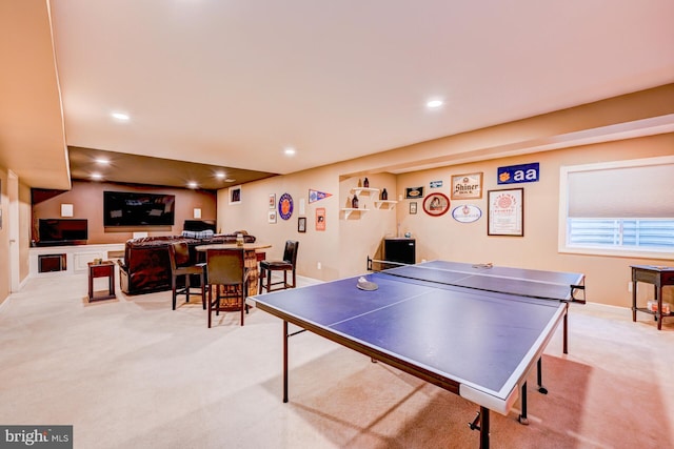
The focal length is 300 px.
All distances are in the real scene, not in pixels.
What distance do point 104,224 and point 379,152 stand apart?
7.89 meters

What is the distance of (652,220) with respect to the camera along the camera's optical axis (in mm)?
3998

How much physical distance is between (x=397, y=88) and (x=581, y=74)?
140cm

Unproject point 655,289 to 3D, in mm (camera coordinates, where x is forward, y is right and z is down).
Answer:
(3875, 4154, 851)

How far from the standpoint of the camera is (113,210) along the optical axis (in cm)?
827

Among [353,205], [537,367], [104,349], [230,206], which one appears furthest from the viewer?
[230,206]

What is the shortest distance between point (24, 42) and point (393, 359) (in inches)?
91.8

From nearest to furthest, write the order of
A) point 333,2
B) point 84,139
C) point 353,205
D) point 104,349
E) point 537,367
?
point 333,2
point 537,367
point 104,349
point 84,139
point 353,205

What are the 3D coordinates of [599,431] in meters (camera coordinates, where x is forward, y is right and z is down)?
(1.86, 1.64, 1.30)

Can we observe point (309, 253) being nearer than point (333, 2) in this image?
No

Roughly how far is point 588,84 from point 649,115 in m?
0.64

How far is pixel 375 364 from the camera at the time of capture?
2674 mm

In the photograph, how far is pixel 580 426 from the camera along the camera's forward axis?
1.91 meters

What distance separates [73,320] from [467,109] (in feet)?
17.8

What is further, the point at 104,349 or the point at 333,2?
the point at 104,349

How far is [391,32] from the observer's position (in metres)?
1.84

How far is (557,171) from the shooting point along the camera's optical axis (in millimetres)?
4582

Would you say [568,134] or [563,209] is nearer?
[568,134]

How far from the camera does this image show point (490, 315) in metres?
1.71

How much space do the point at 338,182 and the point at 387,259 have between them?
193cm

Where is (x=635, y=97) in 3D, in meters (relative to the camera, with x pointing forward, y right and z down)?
(2.61, 2.62, -1.12)

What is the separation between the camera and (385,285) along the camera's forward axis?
8.15 feet

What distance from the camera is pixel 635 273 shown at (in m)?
3.81
